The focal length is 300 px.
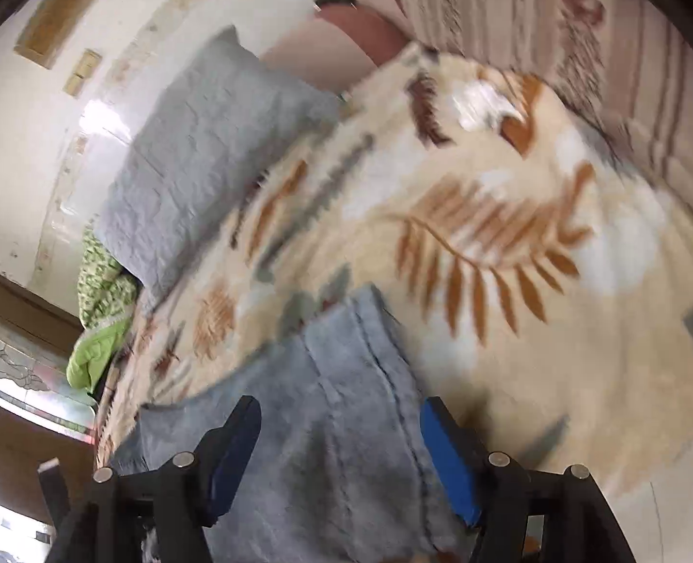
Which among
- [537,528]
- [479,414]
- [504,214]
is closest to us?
[537,528]

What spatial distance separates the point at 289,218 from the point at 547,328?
0.313 metres

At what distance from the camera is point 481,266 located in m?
0.177

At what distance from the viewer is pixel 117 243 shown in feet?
1.926

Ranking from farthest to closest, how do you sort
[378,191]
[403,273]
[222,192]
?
[222,192]
[378,191]
[403,273]

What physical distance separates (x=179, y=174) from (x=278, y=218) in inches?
12.61

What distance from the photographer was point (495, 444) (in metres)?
0.121

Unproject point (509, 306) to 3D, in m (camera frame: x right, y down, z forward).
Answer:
(0.093, 0.012, 0.153)

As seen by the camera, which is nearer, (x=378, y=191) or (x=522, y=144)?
(x=522, y=144)

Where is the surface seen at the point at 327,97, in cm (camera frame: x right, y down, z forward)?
(-3.1, -33.5, 46.6)

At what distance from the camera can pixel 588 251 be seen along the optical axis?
126 mm

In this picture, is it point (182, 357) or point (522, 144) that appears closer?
point (522, 144)

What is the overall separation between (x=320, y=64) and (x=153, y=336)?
2.276ft

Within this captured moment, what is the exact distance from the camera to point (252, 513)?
0.548 ft

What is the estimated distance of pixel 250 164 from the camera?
19.81 inches

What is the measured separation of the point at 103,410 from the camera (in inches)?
23.54

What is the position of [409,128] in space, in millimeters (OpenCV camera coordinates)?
(73, -181, 312)

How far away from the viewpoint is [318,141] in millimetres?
448

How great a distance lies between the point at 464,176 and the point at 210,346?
13.71 inches

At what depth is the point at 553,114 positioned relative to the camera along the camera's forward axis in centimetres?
16.2

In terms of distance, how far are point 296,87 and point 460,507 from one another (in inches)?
22.86

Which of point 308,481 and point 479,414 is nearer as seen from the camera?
point 479,414

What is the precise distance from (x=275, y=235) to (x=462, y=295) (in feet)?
0.791
